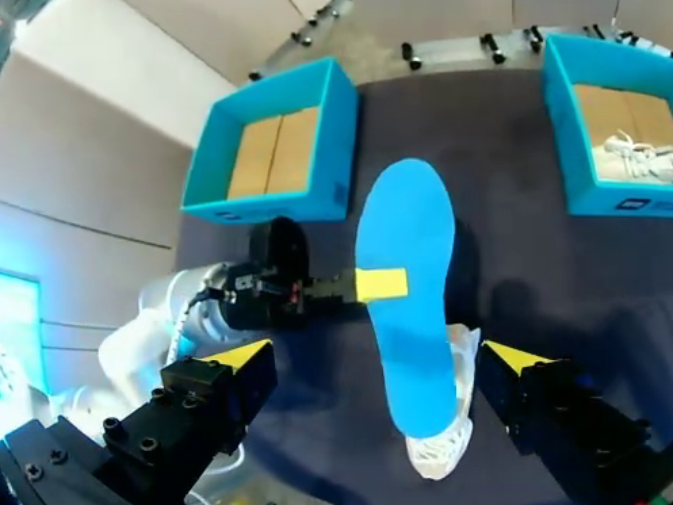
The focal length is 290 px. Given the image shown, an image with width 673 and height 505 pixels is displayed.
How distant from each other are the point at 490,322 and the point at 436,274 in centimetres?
26.4

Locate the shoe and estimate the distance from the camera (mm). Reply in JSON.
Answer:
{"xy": [448, 446], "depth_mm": 311}

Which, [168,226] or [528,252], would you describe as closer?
[528,252]

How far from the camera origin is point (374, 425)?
45.8 cm

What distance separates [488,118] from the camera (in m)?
0.45

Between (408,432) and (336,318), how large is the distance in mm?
323

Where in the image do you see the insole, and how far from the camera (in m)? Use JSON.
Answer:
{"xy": [413, 301], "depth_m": 0.219}

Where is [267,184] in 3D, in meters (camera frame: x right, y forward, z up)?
(-0.168, 0.656, 0.159)

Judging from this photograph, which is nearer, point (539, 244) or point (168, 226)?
point (539, 244)

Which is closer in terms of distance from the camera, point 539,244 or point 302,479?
point 539,244

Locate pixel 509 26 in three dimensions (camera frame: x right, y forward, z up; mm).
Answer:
(912, 989, 1277)

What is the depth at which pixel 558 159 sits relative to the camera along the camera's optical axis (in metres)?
0.37

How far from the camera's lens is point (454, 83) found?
487 millimetres

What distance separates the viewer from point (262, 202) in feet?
1.57

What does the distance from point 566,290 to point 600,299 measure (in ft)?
0.23

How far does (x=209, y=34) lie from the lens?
143.2cm

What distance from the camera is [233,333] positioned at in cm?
28.5

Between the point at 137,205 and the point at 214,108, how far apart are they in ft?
3.92

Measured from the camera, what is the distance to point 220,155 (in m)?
0.68
